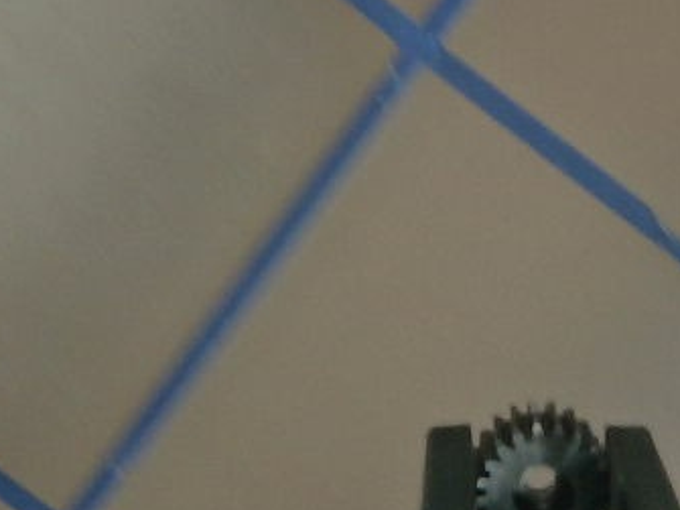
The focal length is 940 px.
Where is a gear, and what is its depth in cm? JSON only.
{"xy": [538, 456], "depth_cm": 14.4}
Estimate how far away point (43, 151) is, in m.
0.359
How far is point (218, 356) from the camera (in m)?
0.364
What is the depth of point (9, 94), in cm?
35.7
